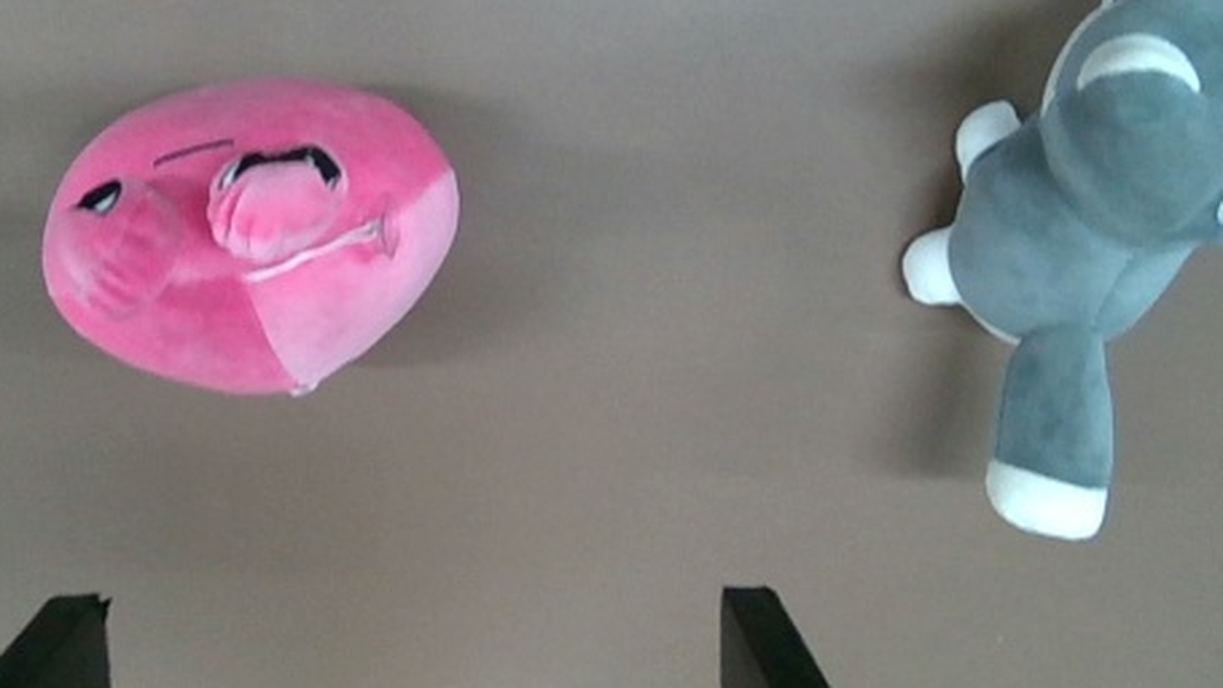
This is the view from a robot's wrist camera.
To pick up the pink toy at (237, 240), how wide is it across? Don't use digits.
sixteen centimetres

How far back from the lens is the pink toy at (237, 240)? Don't use digits.
thirty-seven centimetres

If I'm looking through this camera, how far away is the husky plush at (1186, 124)? Don't use digits.
forty centimetres

